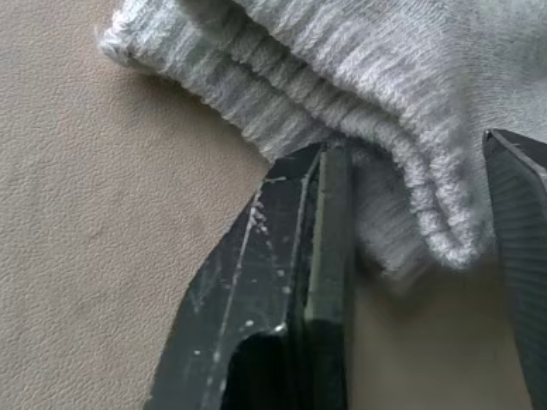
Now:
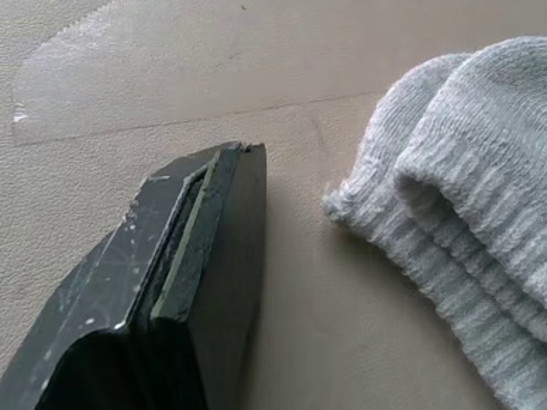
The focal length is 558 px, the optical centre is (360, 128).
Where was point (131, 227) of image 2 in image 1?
on the gripper
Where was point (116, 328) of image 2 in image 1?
on the gripper
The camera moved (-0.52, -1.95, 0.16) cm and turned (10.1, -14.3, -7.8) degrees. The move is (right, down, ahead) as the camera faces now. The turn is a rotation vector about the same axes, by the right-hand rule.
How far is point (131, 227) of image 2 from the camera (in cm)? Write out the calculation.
In image 1: it moves with the camera, so can't triangulate
Estimated depth ≈ 6.8 cm
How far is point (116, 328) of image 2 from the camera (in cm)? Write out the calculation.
In image 1: it moves with the camera, so can't triangulate
Estimated depth ≈ 5.7 cm
